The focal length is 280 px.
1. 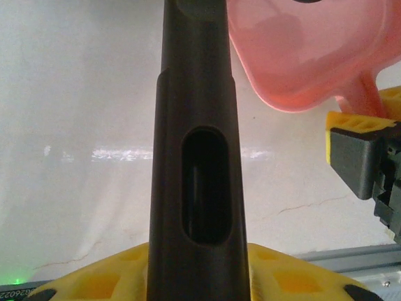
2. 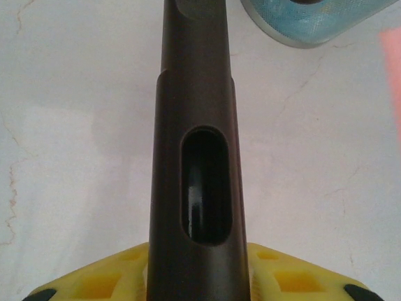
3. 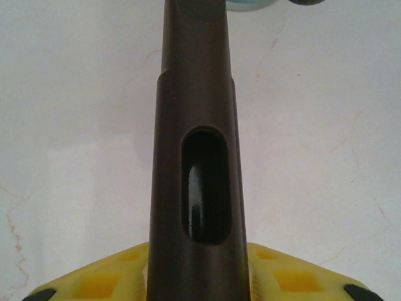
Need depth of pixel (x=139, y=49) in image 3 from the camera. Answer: around 38.4 centimetres
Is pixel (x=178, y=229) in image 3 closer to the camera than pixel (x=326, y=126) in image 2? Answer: yes
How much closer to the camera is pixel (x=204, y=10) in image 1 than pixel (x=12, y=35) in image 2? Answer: 23.9 centimetres
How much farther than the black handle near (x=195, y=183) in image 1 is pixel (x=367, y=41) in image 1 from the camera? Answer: around 15.9 centimetres
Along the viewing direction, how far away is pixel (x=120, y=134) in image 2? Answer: around 34.6 centimetres
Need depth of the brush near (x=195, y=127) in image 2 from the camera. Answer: around 7.1 centimetres
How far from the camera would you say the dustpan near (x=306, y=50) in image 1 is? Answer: around 22.3 centimetres
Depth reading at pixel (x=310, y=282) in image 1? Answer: around 7.0 centimetres
